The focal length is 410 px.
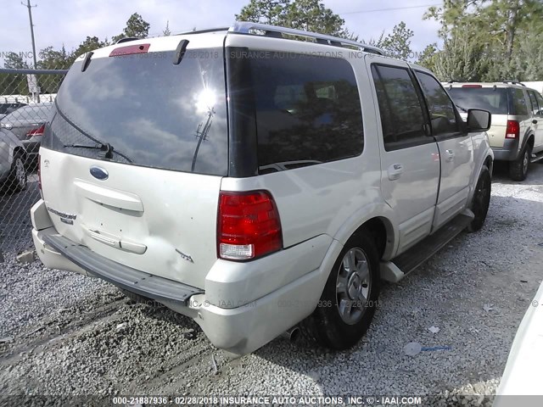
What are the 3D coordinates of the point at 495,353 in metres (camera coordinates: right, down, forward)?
(1.54, 1.03, 2.85)

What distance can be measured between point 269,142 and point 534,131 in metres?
8.51

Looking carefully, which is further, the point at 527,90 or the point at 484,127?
the point at 527,90

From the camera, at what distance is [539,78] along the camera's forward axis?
20.5 metres

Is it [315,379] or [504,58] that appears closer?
[315,379]

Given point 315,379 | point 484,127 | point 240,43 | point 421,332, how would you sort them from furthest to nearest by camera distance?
point 484,127 → point 421,332 → point 315,379 → point 240,43

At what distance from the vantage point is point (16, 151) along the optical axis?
6.27 meters

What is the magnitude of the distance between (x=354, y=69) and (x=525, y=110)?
23.3ft

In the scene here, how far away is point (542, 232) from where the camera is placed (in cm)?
525

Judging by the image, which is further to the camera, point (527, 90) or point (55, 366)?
point (527, 90)

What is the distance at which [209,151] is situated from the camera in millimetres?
2053

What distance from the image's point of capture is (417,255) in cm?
353

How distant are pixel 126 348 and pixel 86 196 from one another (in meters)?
1.13

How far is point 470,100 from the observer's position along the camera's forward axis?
802cm

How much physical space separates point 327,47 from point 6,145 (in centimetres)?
529

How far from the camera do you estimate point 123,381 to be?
2586 millimetres

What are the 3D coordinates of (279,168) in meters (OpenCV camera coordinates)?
(0.04, -0.18, 2.13)

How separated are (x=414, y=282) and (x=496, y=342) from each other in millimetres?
1002

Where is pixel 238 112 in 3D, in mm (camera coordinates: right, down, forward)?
(-158, -441, 2004)

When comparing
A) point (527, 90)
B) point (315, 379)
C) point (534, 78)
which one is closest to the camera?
point (315, 379)

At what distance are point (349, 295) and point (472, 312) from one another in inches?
51.6

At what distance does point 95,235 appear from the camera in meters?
2.59

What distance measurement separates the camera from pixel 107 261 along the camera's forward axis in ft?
8.47
